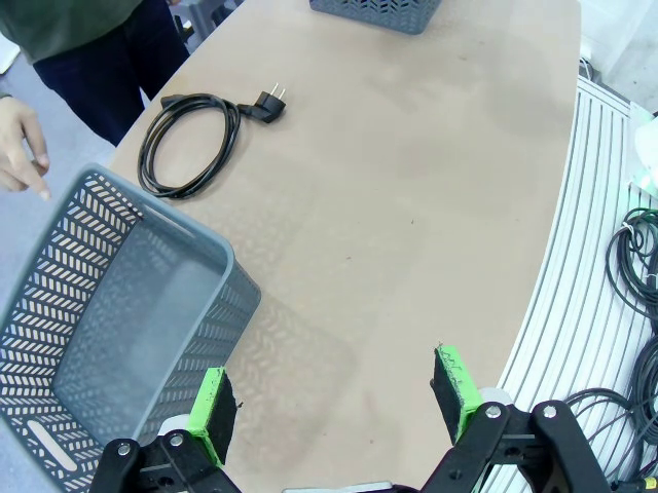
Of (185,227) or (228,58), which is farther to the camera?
(228,58)

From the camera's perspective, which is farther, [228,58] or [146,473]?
[228,58]

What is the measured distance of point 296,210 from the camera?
0.431m

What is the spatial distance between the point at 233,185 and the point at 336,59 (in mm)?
244

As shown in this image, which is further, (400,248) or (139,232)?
(139,232)

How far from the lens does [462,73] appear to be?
0.475 m

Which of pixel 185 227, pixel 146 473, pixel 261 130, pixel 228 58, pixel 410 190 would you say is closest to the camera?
pixel 146 473

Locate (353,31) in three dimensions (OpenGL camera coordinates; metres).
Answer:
(0.039, 0.347, -0.516)

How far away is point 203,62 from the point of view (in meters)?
0.523

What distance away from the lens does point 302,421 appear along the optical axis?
362 millimetres

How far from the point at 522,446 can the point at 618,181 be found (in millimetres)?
721

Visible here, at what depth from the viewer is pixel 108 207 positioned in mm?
384

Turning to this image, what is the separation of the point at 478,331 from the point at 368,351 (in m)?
0.122

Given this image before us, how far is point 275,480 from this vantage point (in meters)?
0.345

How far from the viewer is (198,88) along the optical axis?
0.504 meters

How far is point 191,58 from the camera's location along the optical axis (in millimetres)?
529

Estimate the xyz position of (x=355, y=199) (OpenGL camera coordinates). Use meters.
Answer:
(0.031, 0.060, -0.429)

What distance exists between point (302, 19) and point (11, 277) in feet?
6.028

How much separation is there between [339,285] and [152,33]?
797 mm

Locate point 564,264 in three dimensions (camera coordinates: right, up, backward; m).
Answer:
(0.390, -0.021, -0.529)

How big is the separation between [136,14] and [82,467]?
87.0cm

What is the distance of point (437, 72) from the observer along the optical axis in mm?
477

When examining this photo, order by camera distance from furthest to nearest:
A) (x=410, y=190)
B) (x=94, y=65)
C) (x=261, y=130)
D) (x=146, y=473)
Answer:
(x=94, y=65) → (x=261, y=130) → (x=410, y=190) → (x=146, y=473)
